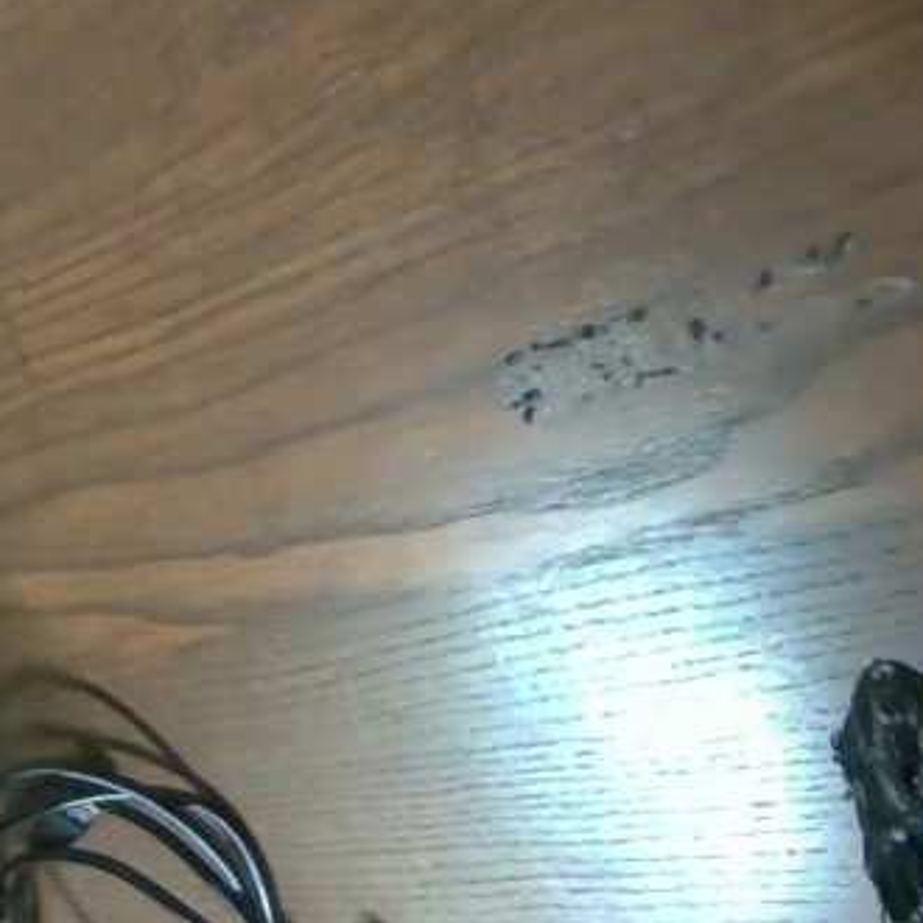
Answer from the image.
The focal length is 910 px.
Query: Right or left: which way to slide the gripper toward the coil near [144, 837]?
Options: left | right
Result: left
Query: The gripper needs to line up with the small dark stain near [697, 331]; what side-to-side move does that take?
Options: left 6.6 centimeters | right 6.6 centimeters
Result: right 6.6 centimeters
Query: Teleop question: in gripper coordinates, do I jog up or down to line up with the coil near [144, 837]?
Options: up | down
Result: down
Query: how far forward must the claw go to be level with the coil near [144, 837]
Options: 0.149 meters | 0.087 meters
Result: 0.149 meters
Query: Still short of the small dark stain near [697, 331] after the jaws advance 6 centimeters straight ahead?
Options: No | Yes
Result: Yes
